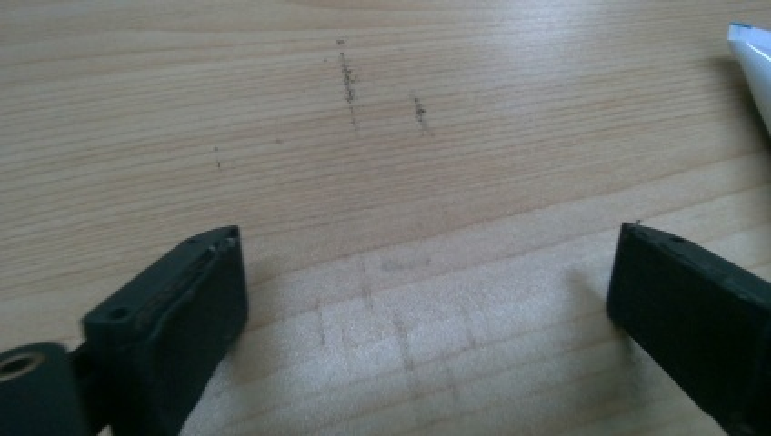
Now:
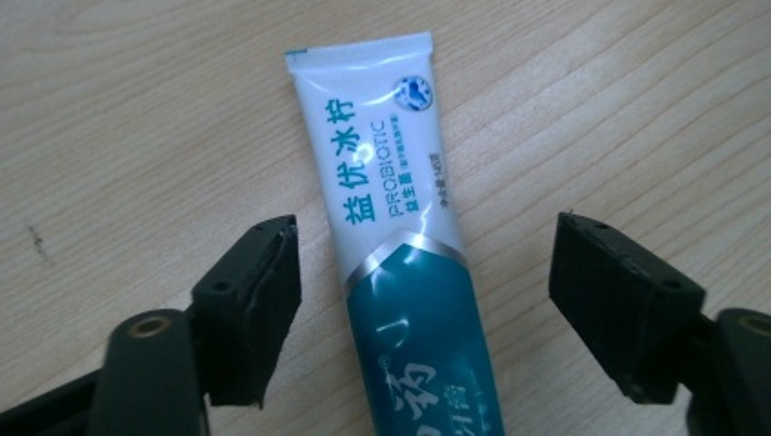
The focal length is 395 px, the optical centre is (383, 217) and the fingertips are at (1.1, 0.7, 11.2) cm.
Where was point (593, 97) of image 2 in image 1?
out of view
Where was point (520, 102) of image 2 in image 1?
out of view
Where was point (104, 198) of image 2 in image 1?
[497, 96]
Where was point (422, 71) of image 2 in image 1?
out of view
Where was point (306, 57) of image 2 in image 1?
[748, 31]
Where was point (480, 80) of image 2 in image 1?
out of view
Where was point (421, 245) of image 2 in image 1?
out of view
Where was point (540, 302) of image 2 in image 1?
out of view
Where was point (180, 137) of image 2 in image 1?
[584, 70]
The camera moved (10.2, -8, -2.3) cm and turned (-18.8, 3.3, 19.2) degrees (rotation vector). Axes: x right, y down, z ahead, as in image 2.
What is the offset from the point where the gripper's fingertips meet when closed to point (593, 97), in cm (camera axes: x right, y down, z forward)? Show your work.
In image 1: out of view, so can't triangulate
Depth ≈ 12.6 cm
Right of the camera = (x − centre x) × depth / focal length = (593 − 383) × 12.6 / 395 = 6.7 cm
Down from the camera = (y − centre y) × depth / focal length = (97 − 217) × 12.6 / 395 = -3.8 cm
From the fingertips = (right, down, depth) − fingertips = (6.7, -3.8, 12.6) − (1.1, 0.7, 11.2) = (5.6, -4.5, 1.4) cm
Would closing now pinch that exact spot? no
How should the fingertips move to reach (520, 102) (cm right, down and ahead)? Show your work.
In image 1: out of view, so can't triangulate
Depth ≈ 12.7 cm
Right of the camera = (x − centre x) × depth / focal length = (520 − 383) × 12.7 / 395 = 4.4 cm
Down from the camera = (y − centre y) × depth / focal length = (102 − 217) × 12.7 / 395 = -3.7 cm
From the fingertips = (right, down, depth) − fingertips = (4.4, -3.7, 12.7) − (1.1, 0.7, 11.2) = (3.3, -4.4, 1.5) cm
Would closing now pinch that exact spot? no
